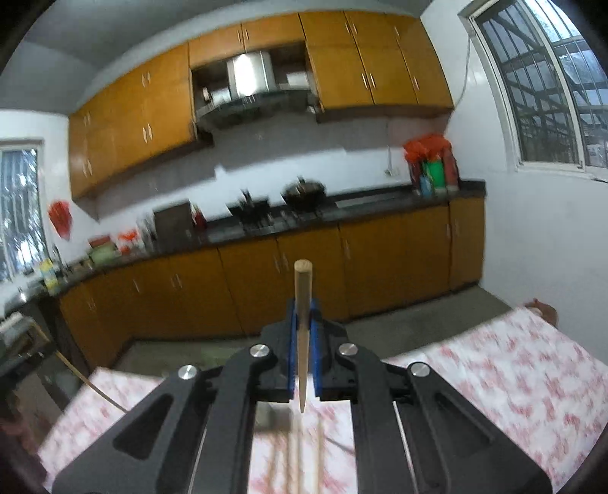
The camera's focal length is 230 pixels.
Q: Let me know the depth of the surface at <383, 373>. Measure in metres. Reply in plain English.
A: From where the picture was taken, the surface at <383, 373> is about 0.066 metres away.
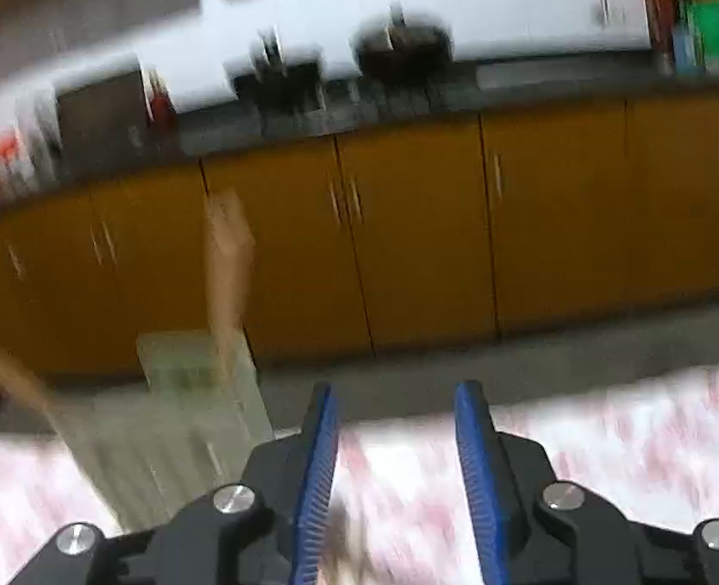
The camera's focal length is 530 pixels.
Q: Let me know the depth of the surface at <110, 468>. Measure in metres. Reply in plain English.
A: From where the picture was taken, the surface at <110, 468> is about 0.301 metres away.
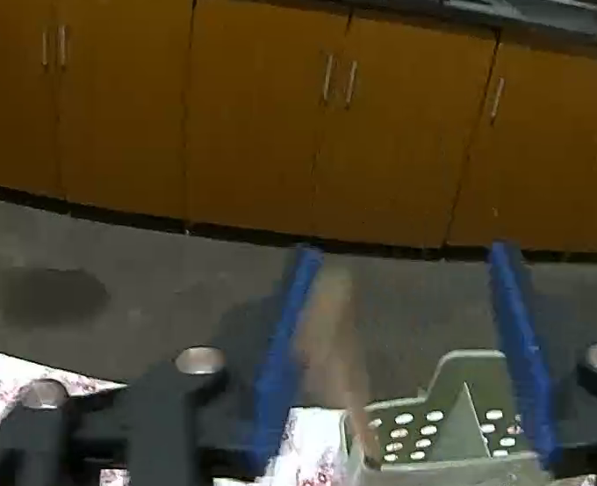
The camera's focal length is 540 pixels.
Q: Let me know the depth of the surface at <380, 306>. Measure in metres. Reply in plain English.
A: From where the picture was taken, the surface at <380, 306> is about 1.451 metres away.
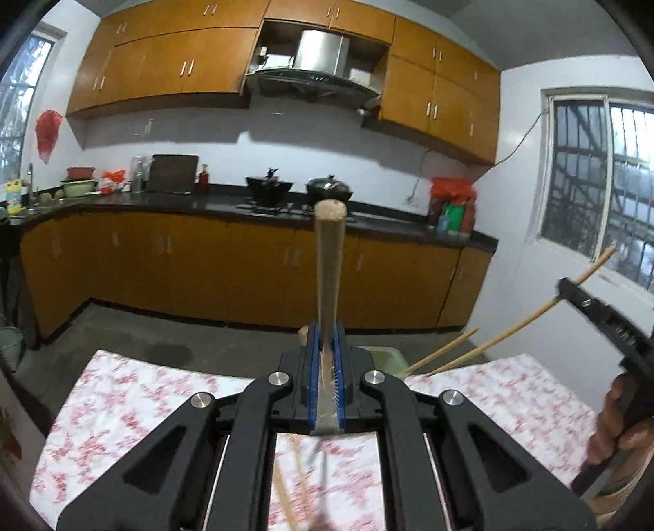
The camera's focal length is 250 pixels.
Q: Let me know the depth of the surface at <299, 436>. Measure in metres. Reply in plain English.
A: From where the picture was taken, the surface at <299, 436> is about 0.333 metres away.
